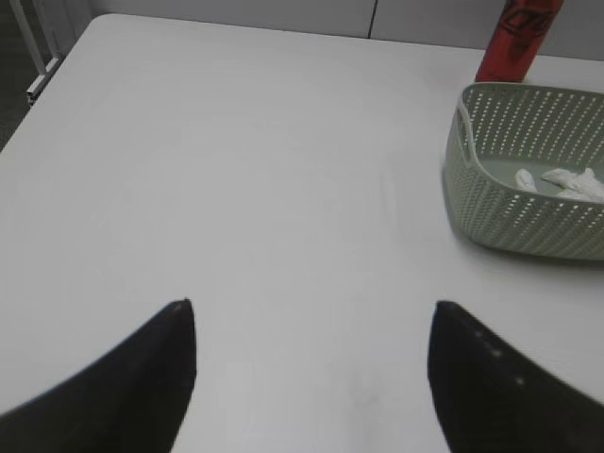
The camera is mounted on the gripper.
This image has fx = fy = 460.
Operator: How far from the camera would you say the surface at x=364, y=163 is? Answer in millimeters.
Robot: The camera is 493 mm from the surface at x=364, y=163.
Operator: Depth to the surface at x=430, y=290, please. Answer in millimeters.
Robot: It's 395 mm away.
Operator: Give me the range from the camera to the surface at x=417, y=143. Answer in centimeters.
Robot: It's 52 cm away.
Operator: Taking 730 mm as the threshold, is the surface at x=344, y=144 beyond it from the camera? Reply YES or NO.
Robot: NO
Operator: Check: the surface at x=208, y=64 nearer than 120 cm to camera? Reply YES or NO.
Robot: YES
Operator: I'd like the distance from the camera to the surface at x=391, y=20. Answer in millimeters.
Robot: It's roughly 647 mm from the lens.
